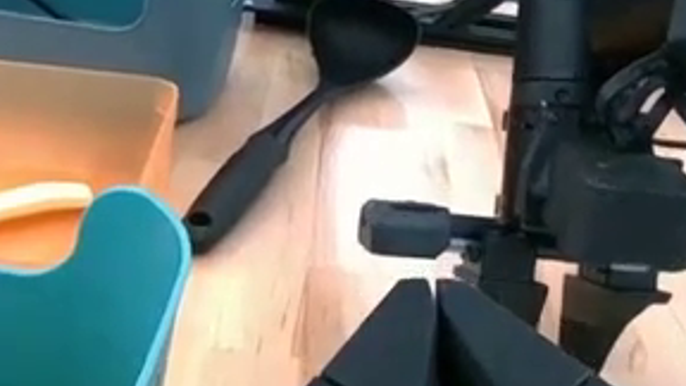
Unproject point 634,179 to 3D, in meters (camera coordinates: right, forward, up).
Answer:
(0.111, 0.291, 0.005)

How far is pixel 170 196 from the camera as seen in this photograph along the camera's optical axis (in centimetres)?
48.6

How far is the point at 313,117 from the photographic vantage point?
1.972ft

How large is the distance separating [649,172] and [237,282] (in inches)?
8.84

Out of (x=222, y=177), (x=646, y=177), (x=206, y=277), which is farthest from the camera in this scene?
(x=222, y=177)

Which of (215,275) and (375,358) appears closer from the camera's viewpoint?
(375,358)

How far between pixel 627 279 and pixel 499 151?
0.278m

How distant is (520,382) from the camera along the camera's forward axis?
0.240 ft

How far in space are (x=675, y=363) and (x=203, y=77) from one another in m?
0.357

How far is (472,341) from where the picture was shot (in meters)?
0.083

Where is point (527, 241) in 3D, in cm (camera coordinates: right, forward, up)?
(8.2, 33.9, -2.2)

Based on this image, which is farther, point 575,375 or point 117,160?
point 117,160

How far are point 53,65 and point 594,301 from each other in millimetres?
373

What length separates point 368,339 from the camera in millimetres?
85

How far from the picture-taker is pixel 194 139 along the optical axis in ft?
1.798

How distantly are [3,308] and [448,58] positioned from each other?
1.756 feet

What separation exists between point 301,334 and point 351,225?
106 millimetres

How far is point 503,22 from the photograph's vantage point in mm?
794

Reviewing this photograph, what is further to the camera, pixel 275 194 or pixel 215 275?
pixel 275 194

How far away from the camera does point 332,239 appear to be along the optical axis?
467mm

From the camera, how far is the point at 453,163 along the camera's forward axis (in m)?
0.570

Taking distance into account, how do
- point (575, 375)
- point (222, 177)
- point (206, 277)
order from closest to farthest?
1. point (575, 375)
2. point (206, 277)
3. point (222, 177)

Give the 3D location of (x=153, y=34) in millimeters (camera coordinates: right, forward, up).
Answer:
(-123, 505, 103)
